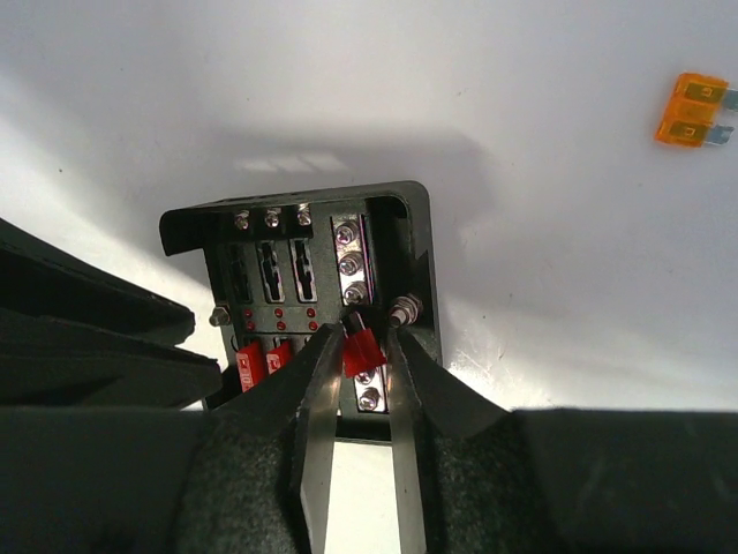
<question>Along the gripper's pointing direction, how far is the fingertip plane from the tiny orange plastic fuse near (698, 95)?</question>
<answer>~3.7 centimeters</answer>
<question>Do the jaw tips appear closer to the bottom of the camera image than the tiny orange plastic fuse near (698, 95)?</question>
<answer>yep</answer>
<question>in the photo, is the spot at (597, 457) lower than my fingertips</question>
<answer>yep</answer>
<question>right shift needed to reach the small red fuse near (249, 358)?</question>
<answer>nope</answer>
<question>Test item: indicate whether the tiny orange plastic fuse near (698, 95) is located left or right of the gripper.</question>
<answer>right</answer>
